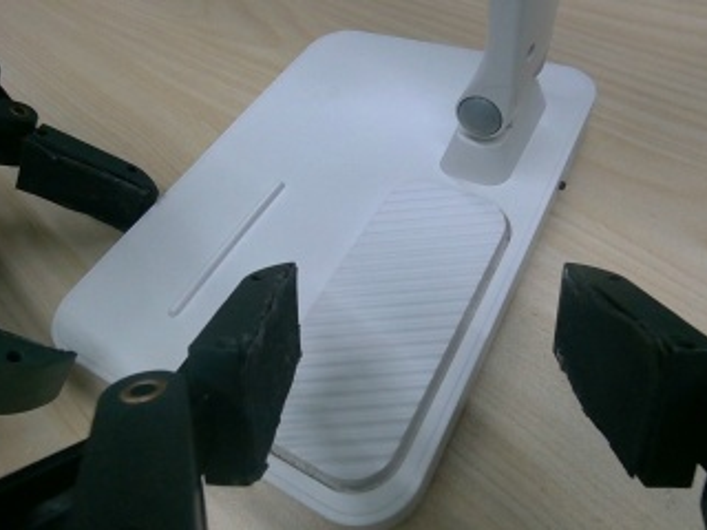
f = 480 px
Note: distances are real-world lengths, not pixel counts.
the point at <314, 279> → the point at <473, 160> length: 0.063 meters
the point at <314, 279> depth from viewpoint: 0.142 meters
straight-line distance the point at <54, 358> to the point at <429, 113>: 0.135 meters
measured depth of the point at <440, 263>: 0.138 meters
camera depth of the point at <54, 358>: 0.116 meters
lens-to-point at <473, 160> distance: 0.150 meters
